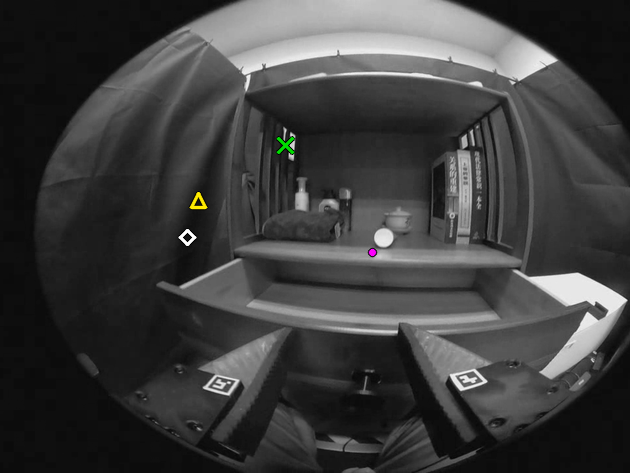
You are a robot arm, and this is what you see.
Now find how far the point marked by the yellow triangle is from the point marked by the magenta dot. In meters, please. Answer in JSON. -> {"answer_m": 0.854}
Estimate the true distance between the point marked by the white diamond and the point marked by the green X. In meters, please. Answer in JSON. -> {"answer_m": 0.626}
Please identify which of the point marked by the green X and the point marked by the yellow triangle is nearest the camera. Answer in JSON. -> {"answer": "point marked by the green X"}
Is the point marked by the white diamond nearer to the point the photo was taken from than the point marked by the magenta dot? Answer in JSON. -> {"answer": false}
